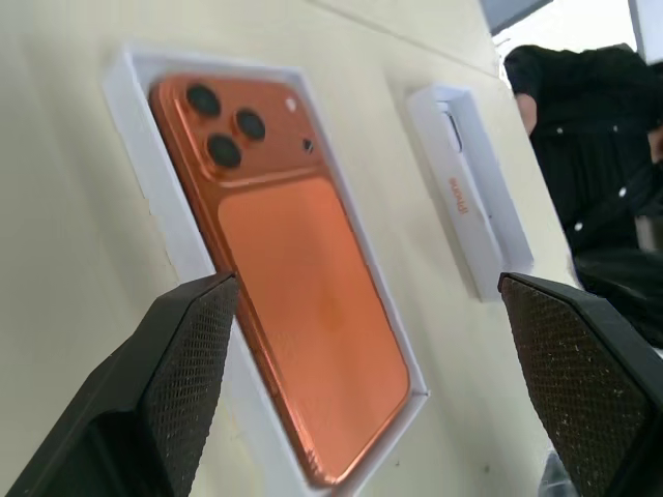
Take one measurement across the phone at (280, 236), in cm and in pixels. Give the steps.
Real size ≈ 15.5 cm
Edge pixels: (216, 76), (366, 452)
Size in the image = √((366 - 216)² + (452 - 76)²) = 405 px
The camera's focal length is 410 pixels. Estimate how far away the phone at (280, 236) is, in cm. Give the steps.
Distance = focal length × real size / size in the image = 410 × 15.5 / 405 = 15.7 cm
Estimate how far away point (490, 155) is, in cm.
38.2
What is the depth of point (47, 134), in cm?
12.1
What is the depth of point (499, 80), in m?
0.61
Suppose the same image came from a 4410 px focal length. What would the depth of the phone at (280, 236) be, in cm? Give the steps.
Distance = focal length × real size / size in the image = 4410 × 15.5 / 405 = 168.8 cm
